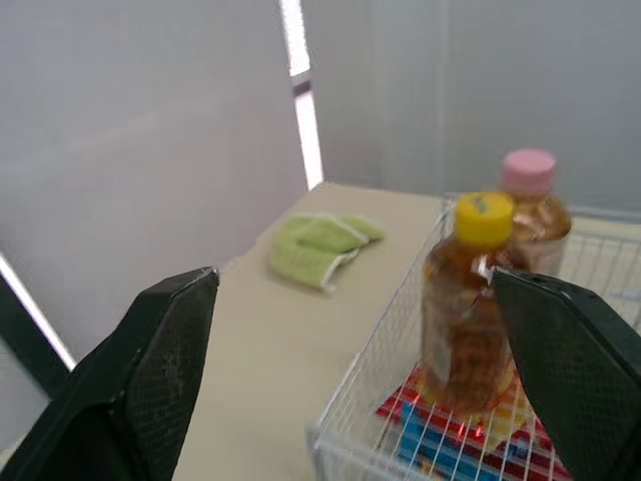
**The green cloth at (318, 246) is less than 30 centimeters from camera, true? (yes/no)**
No

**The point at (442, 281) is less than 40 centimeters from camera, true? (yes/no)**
Yes

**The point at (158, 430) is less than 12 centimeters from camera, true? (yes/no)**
Yes

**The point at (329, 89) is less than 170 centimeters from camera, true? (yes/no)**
Yes

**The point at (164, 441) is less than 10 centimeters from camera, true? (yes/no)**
Yes

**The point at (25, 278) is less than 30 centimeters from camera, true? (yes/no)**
No

